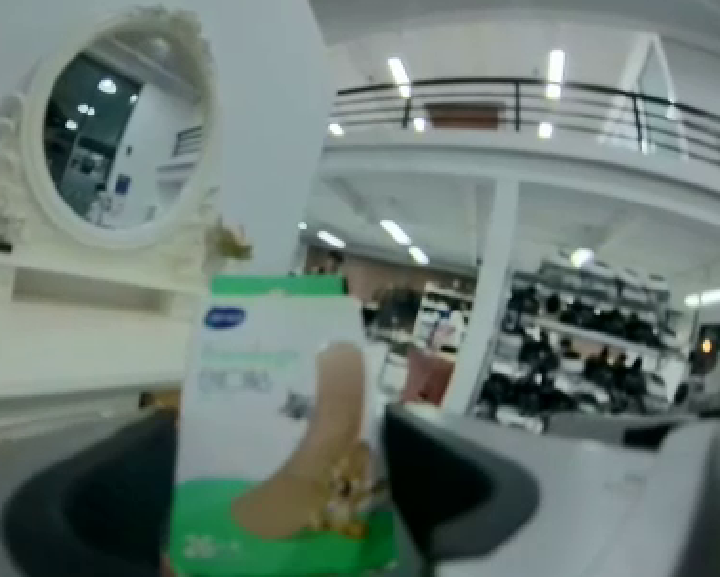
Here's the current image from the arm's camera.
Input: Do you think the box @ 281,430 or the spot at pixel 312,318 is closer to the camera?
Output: the box @ 281,430
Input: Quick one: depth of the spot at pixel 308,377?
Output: 9.6 centimeters
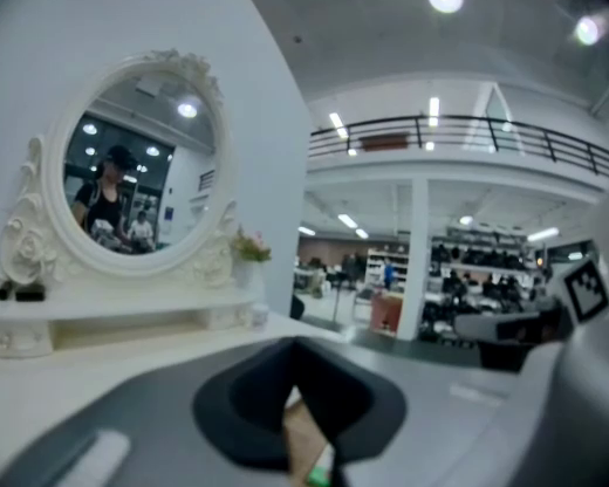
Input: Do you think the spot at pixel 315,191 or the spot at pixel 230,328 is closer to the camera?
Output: the spot at pixel 230,328
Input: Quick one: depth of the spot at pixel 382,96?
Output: 338.7 centimeters
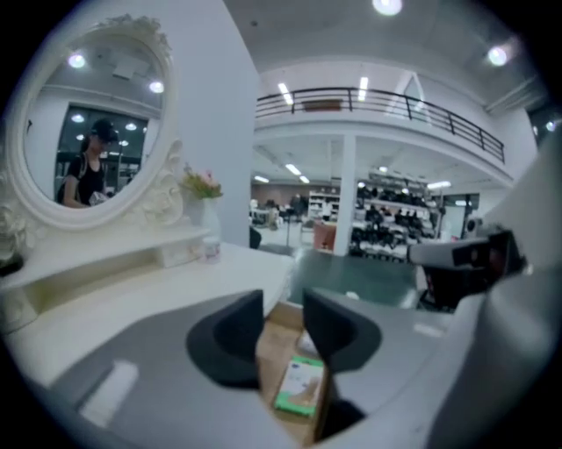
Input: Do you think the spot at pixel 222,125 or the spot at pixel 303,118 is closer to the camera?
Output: the spot at pixel 222,125
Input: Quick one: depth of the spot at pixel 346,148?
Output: 209.9 centimeters
